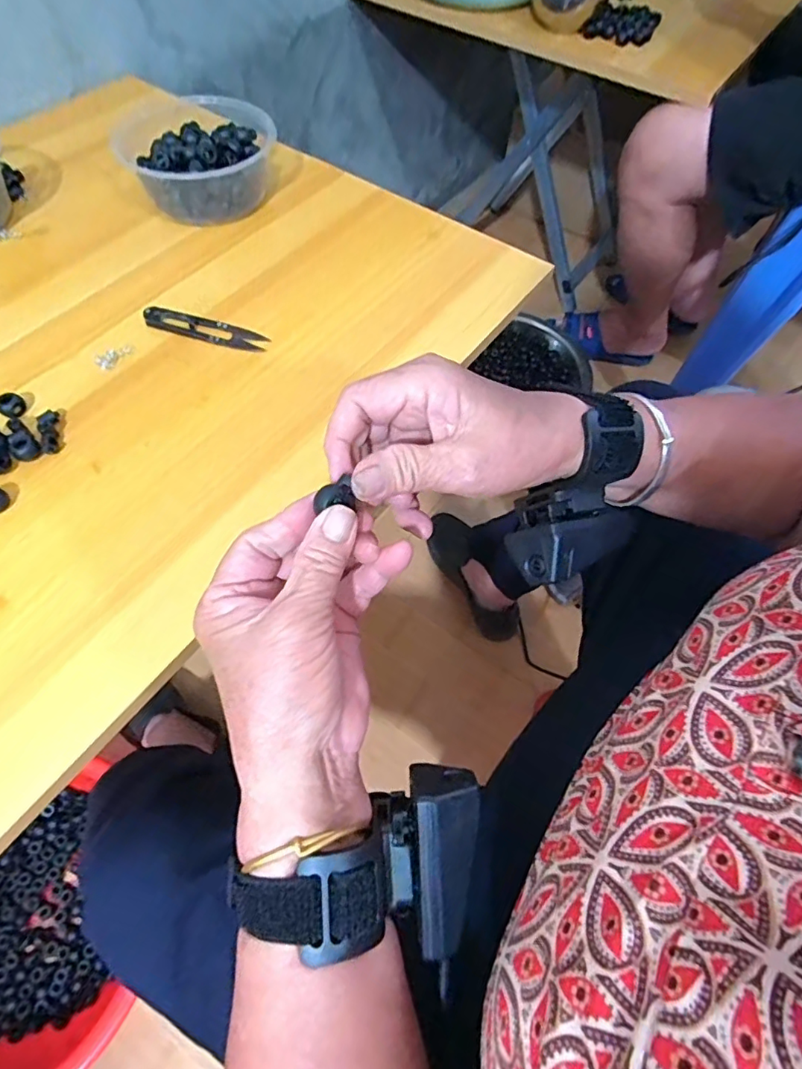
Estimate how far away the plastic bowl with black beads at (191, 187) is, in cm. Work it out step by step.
Edges: (111, 141), (276, 141)
Actual size ≈ 15.4 cm
Apparent size = 276 - 111 = 165 px
Focal length ≈ 530 px
Depth = focal length * actual size / apparent size = 530 * 15.4 / 165 = 49.5 cm
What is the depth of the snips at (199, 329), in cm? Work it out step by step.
Edges: (143, 314), (265, 345)
Actual size ≈ 10.3 cm
Apparent size = sqrt((265 - 143)^2 + (345 - 314)^2) = 126 px
Depth = focal length * actual size / apparent size = 530 * 10.3 / 126 = 43.3 cm
